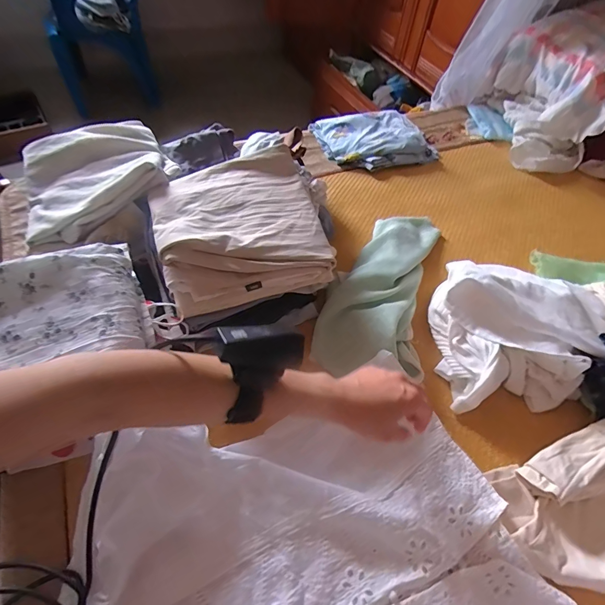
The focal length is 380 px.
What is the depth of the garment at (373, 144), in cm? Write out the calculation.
Opposite edges: (309, 125), (437, 158)
True size ≈ 31.6 cm
Size in the image = √((437 - 309)² + (158 - 125)²) = 132 px
Distance = focal length × true size / size in the image = 380 × 31.6 / 132 = 91.0 cm
